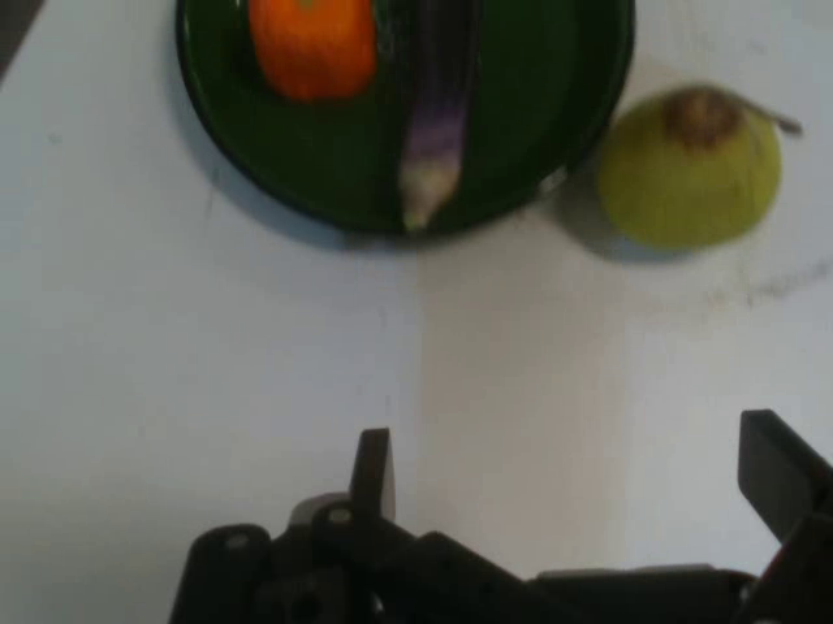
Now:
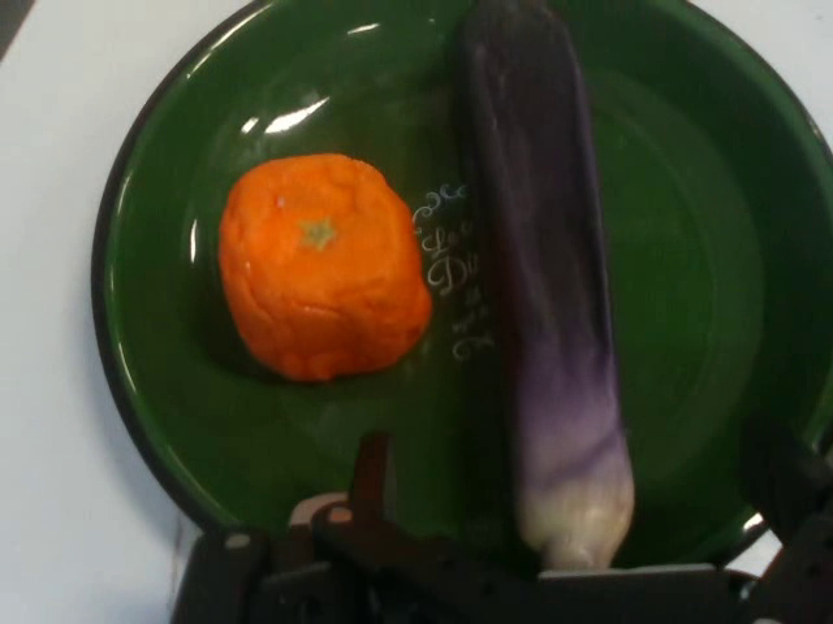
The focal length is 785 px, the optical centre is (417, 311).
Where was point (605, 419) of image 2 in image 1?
[453, 129]
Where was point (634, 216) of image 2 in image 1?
[517, 23]
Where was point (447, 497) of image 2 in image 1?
[367, 175]
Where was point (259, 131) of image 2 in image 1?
out of view
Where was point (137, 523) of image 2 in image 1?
[191, 164]
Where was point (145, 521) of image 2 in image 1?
[196, 164]
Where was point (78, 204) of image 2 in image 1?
out of view
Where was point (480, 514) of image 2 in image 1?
[385, 186]
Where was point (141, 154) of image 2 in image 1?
out of view
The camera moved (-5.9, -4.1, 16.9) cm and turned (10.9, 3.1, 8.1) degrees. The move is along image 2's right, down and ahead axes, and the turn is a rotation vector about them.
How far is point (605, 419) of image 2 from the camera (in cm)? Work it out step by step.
Same point in image 1: (453, 129)
Lens distortion: small
With the camera's turn undone = (453, 129) rotated by (-10.9, -3.1, -8.1) degrees = (395, 281)
Parallax in x = 395 - 605 = -210 px
Pixels from centre = 395 - 417 = -22 px
Depth = (focal length · move right - pixels from centre · move ahead) / parallax = (785 · (-5.9) - (-22) · 16.9) / (-210) = (-4631.5 - (-371.8)) / (-210) = -4259.7 / (-210) = 20.3 cm
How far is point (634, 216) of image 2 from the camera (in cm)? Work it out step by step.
Same point in image 1: (517, 23)
Lens distortion: small
With the camera's turn undone = (517, 23) rotated by (-10.9, -3.1, -8.1) degrees = (441, 176)
Parallax in x = 441 - 634 = -193 px
Pixels from centre = 441 - 417 = 24 px
Depth = (focal length · move right - pixels from centre · move ahead) / parallax = (785 · (-5.9) - 24 · 16.9) / (-193) = (-4631.5 - 405.6) / (-193) = -5037.1 / (-193) = 26.1 cm
